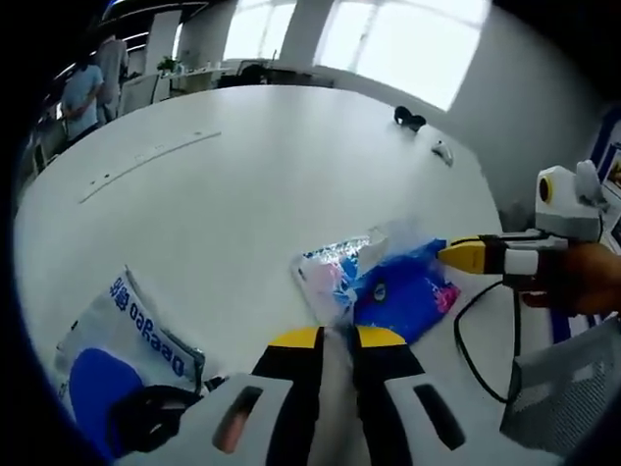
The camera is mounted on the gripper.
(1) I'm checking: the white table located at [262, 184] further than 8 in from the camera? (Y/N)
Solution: Y
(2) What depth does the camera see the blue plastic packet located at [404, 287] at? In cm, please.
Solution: Approximately 15.5 cm
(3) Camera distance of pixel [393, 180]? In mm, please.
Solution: Approximately 327 mm
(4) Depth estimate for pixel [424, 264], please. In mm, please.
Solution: Approximately 164 mm
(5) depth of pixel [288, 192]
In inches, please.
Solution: Approximately 9.5 in
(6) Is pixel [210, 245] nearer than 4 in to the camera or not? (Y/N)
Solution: N
